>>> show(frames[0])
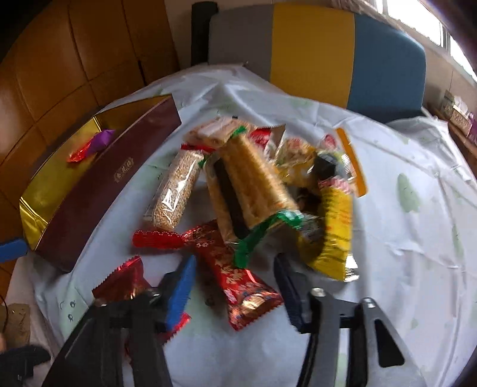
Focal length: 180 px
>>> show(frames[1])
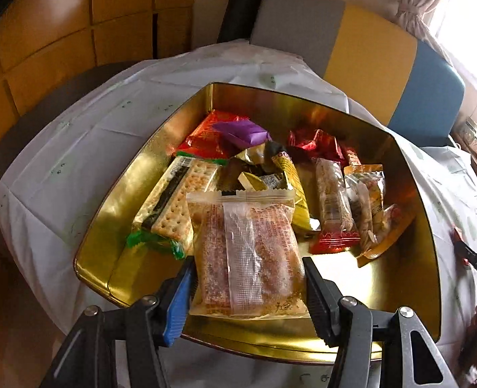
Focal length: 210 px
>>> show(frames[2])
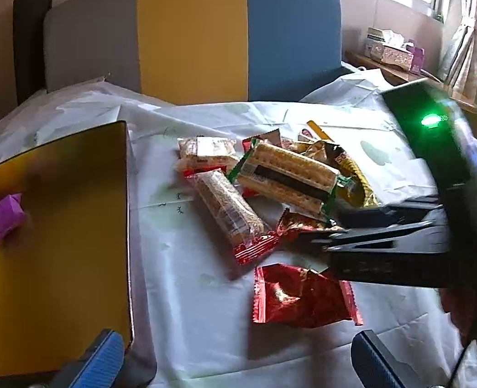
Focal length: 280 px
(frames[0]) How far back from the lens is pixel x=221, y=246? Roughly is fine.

12 cm

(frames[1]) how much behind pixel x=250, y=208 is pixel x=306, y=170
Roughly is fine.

12 cm

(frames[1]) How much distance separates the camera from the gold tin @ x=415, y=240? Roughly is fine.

15 cm

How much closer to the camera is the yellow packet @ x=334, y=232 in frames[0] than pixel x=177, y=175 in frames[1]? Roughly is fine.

9 cm

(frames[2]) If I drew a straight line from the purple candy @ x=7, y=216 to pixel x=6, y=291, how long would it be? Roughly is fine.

9 cm

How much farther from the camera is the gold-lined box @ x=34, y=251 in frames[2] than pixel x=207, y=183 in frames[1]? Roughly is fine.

4 cm

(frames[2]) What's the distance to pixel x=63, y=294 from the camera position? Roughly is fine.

18 cm

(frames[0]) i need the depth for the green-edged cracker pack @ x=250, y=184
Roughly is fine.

11 cm

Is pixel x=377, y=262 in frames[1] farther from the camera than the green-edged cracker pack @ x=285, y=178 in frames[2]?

No

